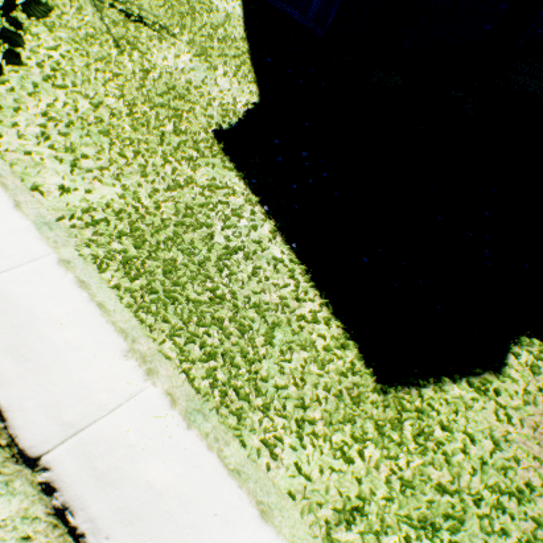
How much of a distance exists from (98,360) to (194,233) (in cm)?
225

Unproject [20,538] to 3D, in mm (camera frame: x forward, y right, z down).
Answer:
(2721, -1686, 1776)

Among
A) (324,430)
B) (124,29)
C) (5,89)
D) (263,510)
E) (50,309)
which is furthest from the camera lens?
(124,29)

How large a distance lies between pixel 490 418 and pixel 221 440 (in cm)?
339

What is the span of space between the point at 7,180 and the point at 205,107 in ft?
12.9

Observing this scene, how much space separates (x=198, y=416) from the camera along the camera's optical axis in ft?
12.5

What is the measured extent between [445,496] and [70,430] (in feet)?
11.9

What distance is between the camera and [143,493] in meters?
3.22

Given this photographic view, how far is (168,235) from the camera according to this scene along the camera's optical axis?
17.0 feet

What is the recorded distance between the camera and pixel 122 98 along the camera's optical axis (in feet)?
22.7

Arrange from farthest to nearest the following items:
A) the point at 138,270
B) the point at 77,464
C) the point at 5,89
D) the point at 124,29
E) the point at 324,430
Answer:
the point at 124,29 > the point at 5,89 > the point at 138,270 > the point at 324,430 > the point at 77,464

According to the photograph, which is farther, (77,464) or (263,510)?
(263,510)

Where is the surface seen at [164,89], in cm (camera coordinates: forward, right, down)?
(750, -200, -337)

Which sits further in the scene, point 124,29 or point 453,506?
point 124,29

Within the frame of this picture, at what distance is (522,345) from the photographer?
614 cm

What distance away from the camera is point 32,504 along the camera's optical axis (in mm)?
2865

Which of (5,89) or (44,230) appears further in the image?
(5,89)

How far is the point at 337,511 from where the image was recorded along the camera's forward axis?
3.88m

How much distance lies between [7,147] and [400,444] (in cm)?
590

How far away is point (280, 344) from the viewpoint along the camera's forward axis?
4.86 meters

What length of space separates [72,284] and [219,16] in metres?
8.97

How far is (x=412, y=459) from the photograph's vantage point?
4.59 m

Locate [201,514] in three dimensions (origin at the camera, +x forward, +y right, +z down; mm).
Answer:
(3309, -565, 1878)
